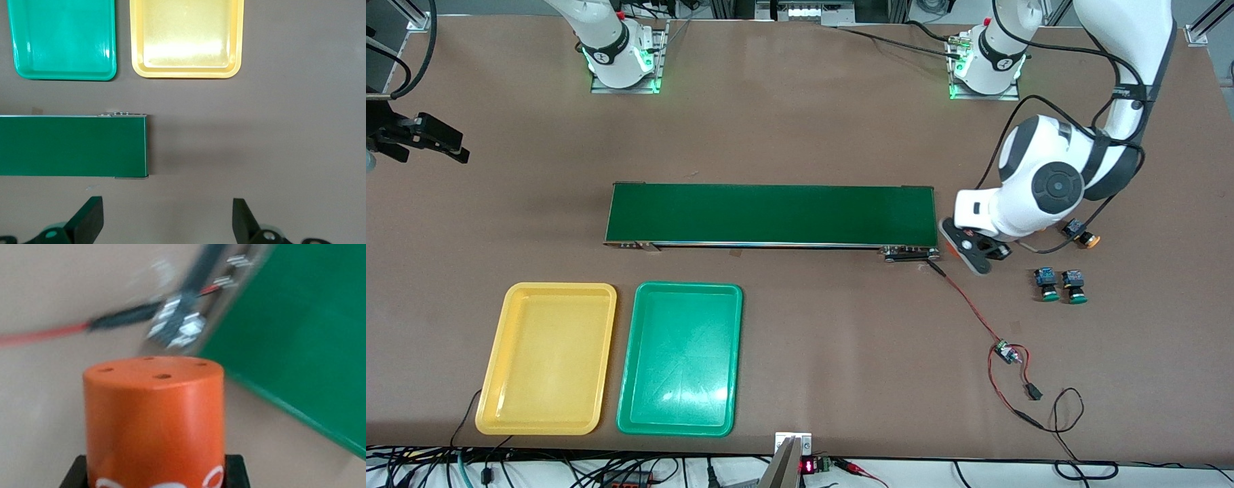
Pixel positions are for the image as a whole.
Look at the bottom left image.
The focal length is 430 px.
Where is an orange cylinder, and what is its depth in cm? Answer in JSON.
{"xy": [153, 461], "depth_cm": 11.5}
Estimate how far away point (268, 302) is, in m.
0.231
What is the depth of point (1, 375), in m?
0.292
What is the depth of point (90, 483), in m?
0.130
